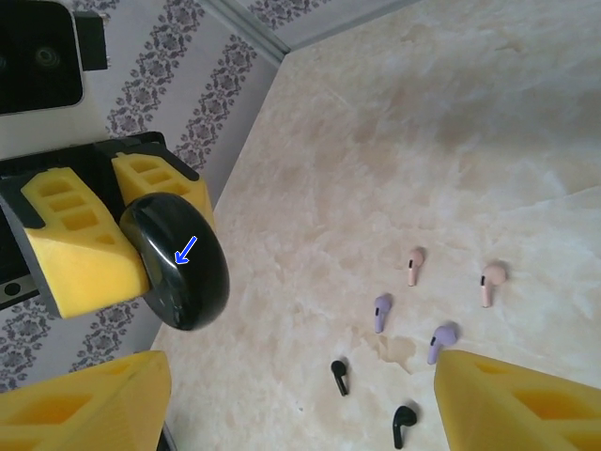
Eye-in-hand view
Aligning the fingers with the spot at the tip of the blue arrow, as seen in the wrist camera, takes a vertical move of 0.016 metres up.
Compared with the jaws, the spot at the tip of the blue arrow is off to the left.
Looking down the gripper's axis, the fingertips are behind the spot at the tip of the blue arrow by 0.025 metres.
